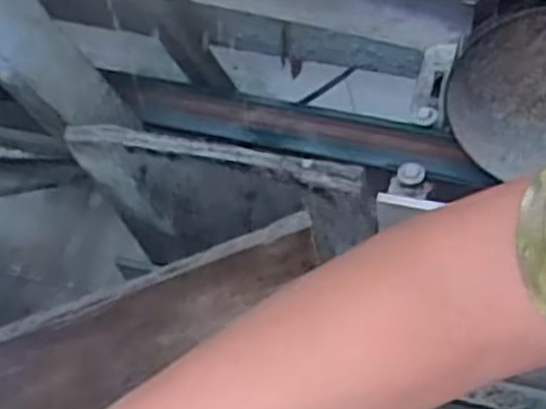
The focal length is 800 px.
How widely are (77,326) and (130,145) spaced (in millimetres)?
187

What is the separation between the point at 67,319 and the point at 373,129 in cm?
40.5

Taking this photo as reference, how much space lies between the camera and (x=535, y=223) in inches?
10.56

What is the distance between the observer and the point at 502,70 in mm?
821

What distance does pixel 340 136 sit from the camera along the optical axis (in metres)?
0.92

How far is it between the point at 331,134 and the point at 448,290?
639 mm

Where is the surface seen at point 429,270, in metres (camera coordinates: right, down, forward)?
(0.059, 0.025, 0.298)

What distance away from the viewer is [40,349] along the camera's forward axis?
0.72m

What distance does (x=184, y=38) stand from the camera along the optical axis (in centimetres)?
103.5

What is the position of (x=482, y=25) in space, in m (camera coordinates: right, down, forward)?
(0.178, -0.153, 0.672)

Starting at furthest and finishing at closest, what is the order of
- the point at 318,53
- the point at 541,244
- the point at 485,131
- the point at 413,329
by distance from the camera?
the point at 318,53 → the point at 485,131 → the point at 413,329 → the point at 541,244

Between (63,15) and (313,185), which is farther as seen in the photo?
(63,15)

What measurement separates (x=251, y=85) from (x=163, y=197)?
0.83m

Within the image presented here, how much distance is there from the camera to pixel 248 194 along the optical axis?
813mm

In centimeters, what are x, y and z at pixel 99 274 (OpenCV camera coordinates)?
(-28.1, 11.6, 137.6)

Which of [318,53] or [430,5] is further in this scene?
[318,53]

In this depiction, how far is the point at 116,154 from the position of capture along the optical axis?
0.82 meters

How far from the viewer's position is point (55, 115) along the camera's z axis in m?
0.83

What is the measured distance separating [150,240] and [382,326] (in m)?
0.72

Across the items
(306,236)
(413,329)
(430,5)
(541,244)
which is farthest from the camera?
(306,236)

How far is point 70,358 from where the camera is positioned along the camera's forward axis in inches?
29.10

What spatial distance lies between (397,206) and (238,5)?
0.23m
